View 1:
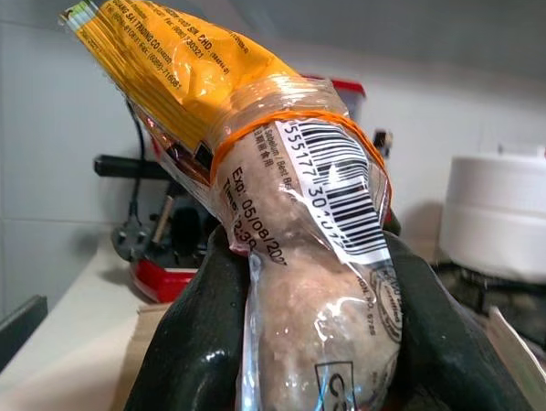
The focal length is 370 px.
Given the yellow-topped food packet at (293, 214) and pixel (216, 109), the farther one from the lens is pixel (216, 109).
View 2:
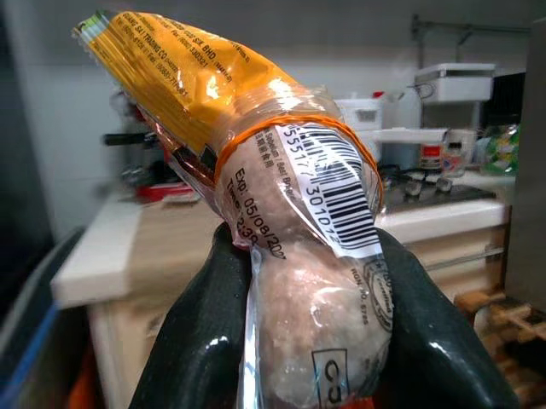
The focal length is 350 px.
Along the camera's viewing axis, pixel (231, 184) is 7.1 centimetres out.
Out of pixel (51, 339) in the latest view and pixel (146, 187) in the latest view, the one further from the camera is pixel (146, 187) in the latest view.
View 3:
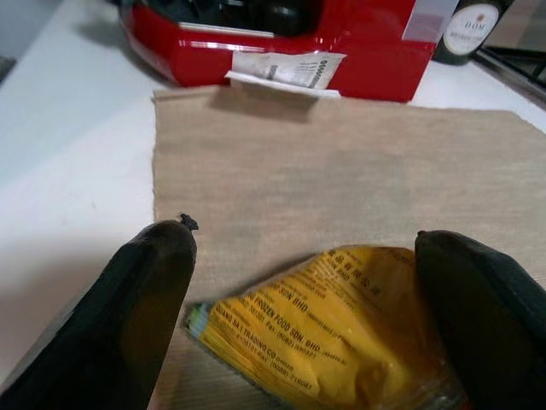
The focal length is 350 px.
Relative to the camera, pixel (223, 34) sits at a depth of 23.7 centimetres.
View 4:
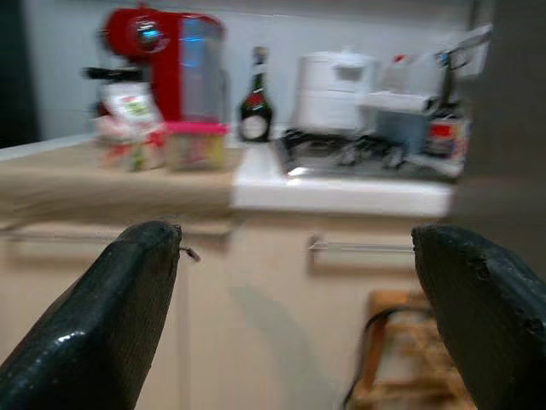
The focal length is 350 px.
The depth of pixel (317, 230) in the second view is 6.3 centimetres.
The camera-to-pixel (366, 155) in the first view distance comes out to 7.3 centimetres.
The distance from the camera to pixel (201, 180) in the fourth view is 43.6 centimetres.
